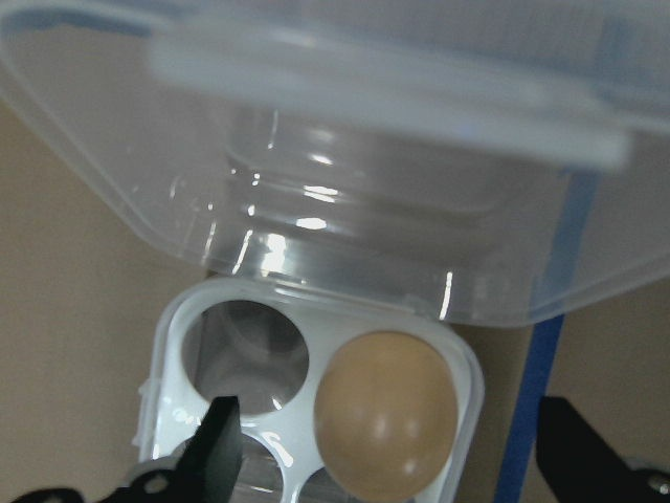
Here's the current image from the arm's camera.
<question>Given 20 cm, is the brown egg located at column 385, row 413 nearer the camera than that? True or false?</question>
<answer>True.</answer>
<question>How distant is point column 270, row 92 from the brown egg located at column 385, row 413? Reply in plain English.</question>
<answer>Best guess: 11.2 cm.</answer>
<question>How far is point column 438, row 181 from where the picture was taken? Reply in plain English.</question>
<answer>Around 17.3 cm.</answer>
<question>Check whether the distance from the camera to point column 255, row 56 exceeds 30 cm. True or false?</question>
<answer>False.</answer>
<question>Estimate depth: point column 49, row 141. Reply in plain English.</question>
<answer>Point column 49, row 141 sits about 17.6 cm away.</answer>
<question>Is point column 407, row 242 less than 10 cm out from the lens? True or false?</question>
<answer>False.</answer>
